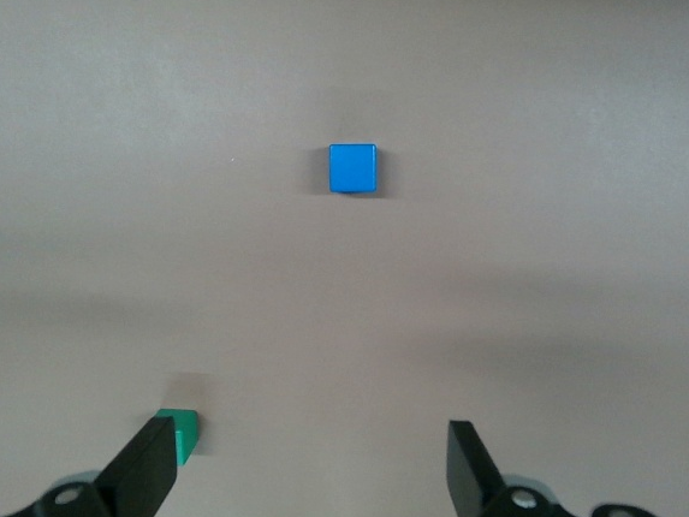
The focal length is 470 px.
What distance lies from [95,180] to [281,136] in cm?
22.9

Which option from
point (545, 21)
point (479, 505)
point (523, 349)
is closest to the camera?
point (479, 505)

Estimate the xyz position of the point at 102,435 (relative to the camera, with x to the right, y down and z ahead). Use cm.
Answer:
(-32.2, 23.7, 61.5)

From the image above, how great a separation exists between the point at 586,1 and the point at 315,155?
333 millimetres

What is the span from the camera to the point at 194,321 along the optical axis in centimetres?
57.9

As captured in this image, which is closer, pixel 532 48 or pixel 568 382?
pixel 532 48

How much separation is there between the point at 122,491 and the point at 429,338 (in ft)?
1.598

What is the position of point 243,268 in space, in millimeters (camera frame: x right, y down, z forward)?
(-122, 13, 564)

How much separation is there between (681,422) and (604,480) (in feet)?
0.398

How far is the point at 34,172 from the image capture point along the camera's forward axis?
550 mm

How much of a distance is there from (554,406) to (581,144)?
32.3 centimetres

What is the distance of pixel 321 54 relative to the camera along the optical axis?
1.682 feet

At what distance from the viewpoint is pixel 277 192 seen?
545 mm

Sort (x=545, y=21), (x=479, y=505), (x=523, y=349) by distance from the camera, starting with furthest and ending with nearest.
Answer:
(x=523, y=349), (x=545, y=21), (x=479, y=505)

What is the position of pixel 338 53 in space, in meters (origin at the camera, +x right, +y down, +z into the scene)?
(-0.007, -0.225, 0.512)

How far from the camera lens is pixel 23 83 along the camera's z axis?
0.530 m

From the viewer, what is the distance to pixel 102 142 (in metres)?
0.540

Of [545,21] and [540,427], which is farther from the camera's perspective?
[540,427]

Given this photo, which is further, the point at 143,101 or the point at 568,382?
the point at 568,382

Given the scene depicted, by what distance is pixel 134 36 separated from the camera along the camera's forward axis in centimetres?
51.5

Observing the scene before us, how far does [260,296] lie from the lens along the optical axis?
1.870ft

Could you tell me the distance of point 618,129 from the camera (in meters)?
0.517

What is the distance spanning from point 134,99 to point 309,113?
20.1 centimetres
